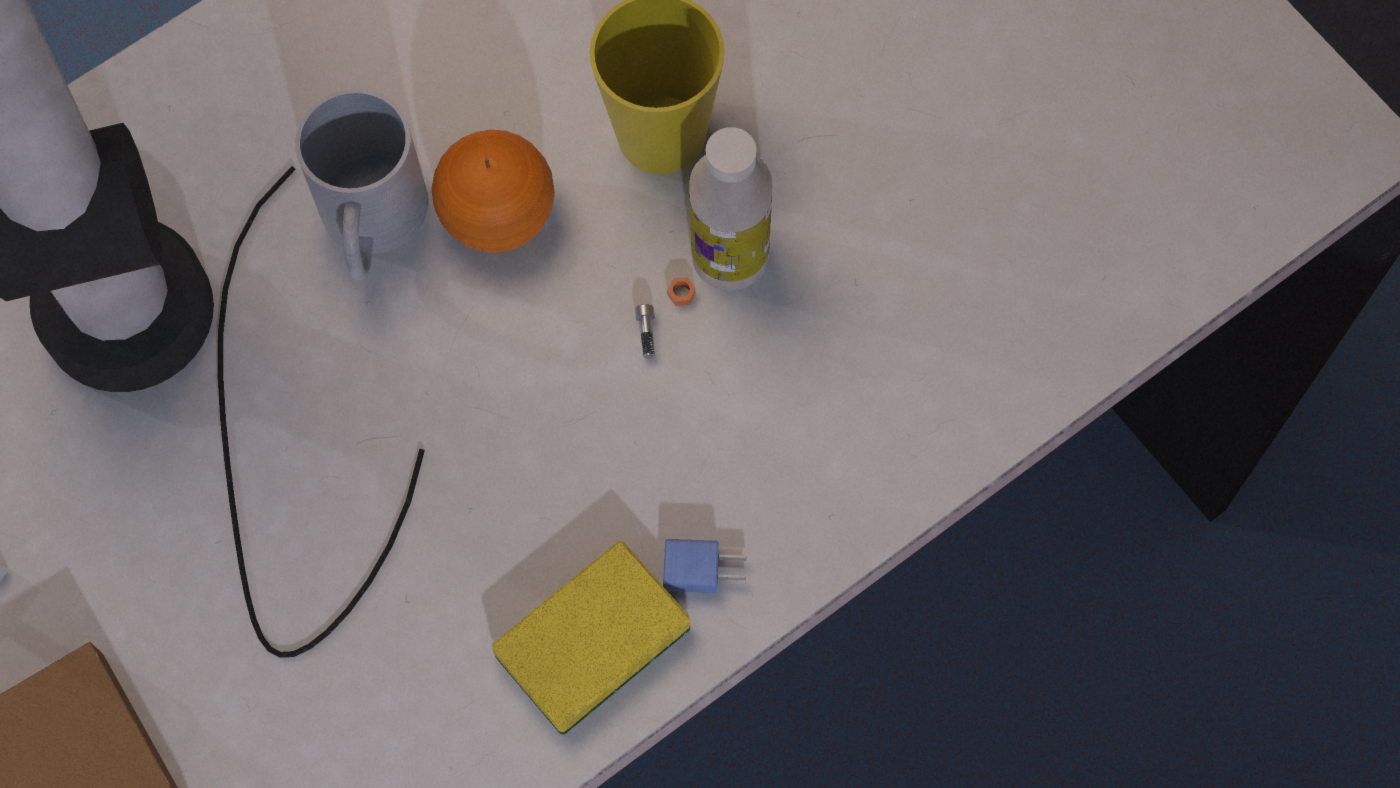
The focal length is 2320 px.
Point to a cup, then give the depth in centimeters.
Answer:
[658, 74], 152.7 centimeters

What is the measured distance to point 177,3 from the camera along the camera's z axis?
2487 millimetres

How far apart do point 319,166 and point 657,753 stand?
878 millimetres

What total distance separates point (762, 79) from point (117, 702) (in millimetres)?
582

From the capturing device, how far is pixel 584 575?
141.5 centimetres

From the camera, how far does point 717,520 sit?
145.1cm

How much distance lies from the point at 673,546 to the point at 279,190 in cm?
36.3

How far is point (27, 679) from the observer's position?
138.5 centimetres

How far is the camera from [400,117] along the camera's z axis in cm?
144.6

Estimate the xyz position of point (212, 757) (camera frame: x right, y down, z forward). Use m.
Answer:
(-0.295, 0.220, 1.402)

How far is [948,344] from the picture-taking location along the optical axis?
4.891ft

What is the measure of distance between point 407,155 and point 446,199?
0.042 metres

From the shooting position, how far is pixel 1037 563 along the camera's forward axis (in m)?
2.262

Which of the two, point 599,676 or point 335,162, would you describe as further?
point 335,162

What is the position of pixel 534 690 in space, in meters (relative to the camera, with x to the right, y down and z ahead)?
(-0.099, 0.178, 1.390)

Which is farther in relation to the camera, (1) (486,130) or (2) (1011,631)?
(2) (1011,631)

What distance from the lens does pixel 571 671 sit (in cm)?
139.4

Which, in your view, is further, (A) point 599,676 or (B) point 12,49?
(A) point 599,676

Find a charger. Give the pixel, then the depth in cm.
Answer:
[694, 566], 142.2 cm
